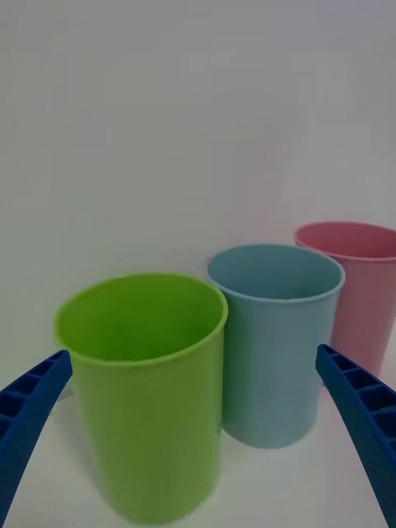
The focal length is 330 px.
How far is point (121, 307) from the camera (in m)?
0.383
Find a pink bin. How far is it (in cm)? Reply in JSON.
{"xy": [359, 289], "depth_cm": 42.3}
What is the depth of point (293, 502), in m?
0.350
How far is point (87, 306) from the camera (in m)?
0.348
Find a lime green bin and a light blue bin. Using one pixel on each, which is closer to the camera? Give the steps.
Lime green bin: pixel (148, 388), depth ≈ 25.5 cm
Light blue bin: pixel (275, 338), depth ≈ 33.7 cm
Compare the depths: 25.5 < 33.7
Closer to the camera: lime green bin
